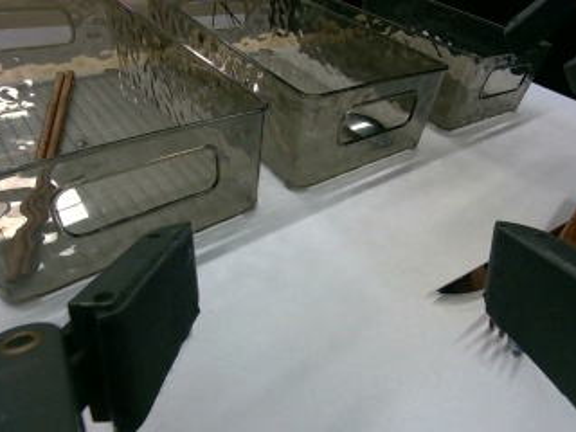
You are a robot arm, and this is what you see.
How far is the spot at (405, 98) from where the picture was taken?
It's about 32.5 centimeters away.
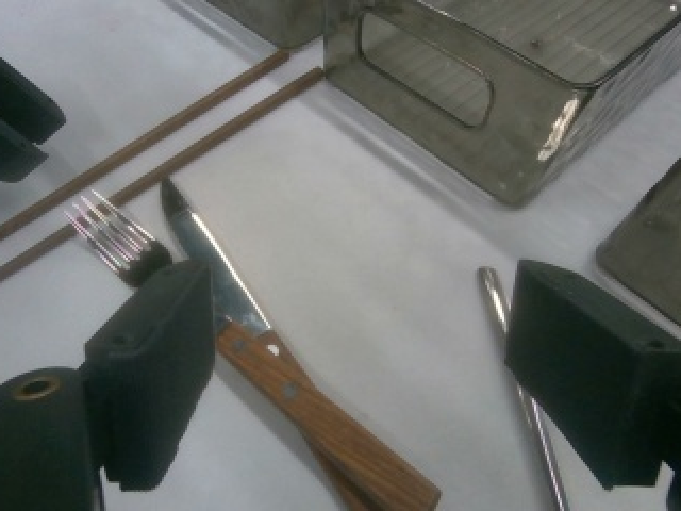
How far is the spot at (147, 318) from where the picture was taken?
It's about 7.3 centimeters away.
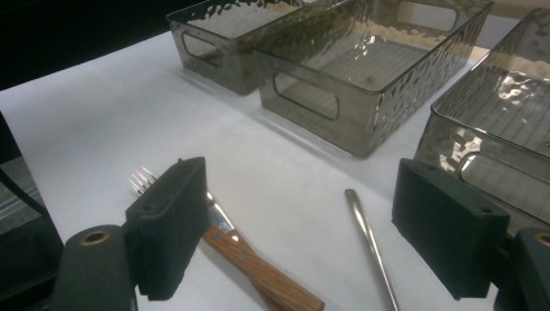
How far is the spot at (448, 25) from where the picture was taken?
It's about 38.4 centimeters away.
